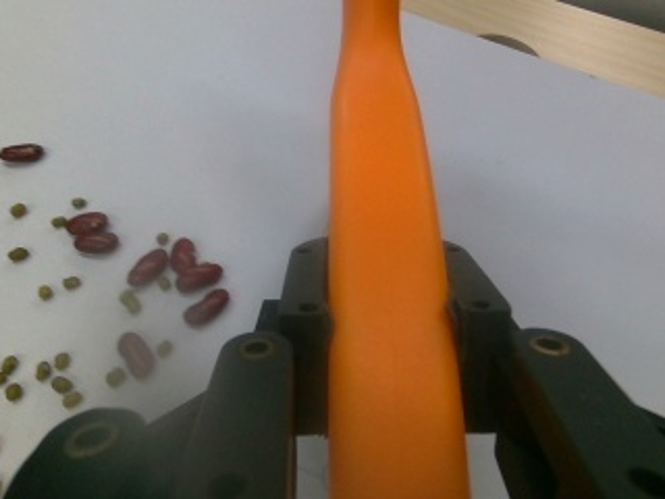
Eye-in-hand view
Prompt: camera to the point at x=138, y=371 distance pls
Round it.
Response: The depth is 14 centimetres.

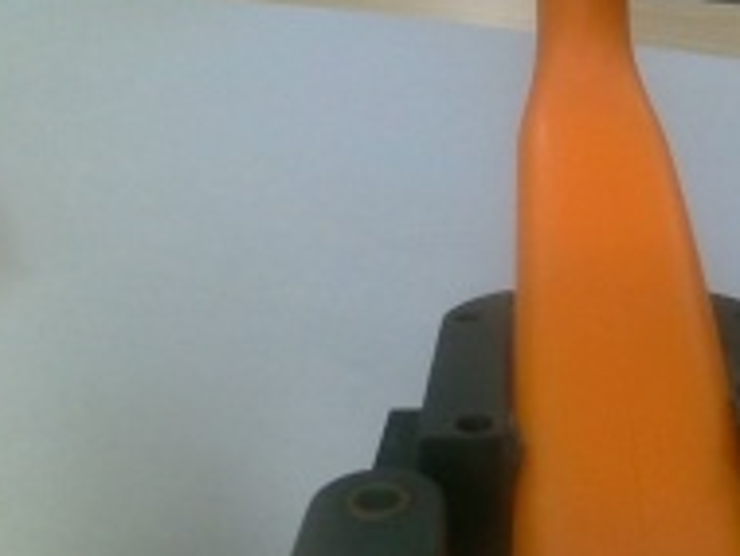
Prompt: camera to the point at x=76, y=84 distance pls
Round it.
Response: The depth is 41 centimetres.

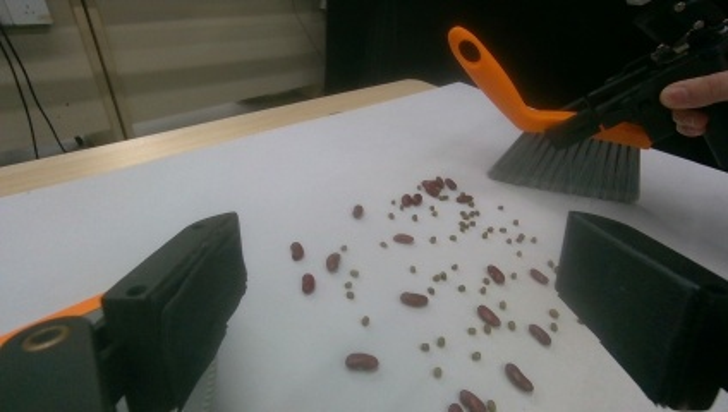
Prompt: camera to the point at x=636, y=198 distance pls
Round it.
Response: The depth is 37 centimetres.

